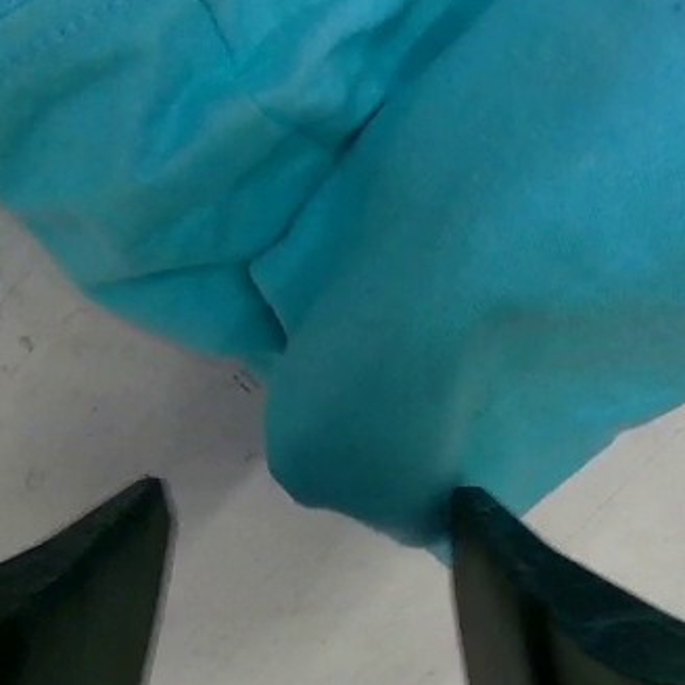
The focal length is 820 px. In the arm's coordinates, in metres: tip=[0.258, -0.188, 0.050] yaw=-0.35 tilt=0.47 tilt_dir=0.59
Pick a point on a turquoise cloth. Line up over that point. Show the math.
Turquoise cloth: at (491, 172)
Going straight down, the gripper lands at: (260, 403)
Error right in the picture ~ 0.022 m
Error up in the picture ~ 0.062 m
Picture right, in the arm's axes = (cos(yaw), sin(yaw)) = (cos(-0.35), sin(-0.35)) = (0.939, -0.343)
Picture up, in the arm's axes = (-sin(yaw), cos(yaw)) = (0.343, 0.939)
Move = error right * picture right + error up * picture up = 0.022 * (0.939, -0.343) + 0.062 * (0.343, 0.939) = (0.042, 0.051) m
New position = tip + move = (0.258, -0.188) + (0.042, 0.051) = (0.300, -0.137) m
Length of the move = sqrt(0.042**2 + 0.051**2) = 0.066 m
Lined up before moving (within 0.02 m)? 0.066 >= 0.02, so no
